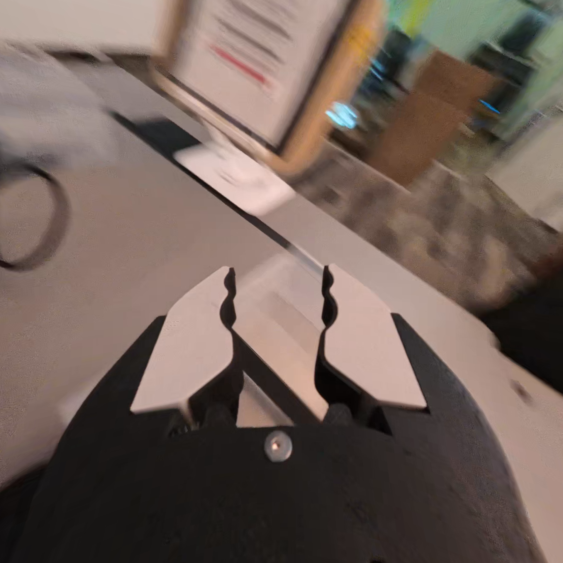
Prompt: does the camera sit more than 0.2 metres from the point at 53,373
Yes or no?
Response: Yes.

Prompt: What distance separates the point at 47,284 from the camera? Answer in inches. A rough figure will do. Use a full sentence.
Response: Measured from the camera, the point at 47,284 is 12 inches away.

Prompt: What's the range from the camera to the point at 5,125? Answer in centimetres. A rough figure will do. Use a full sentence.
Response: The depth of the point at 5,125 is 32 centimetres.

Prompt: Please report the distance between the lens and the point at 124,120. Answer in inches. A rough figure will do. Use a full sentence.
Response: The depth of the point at 124,120 is 22 inches.

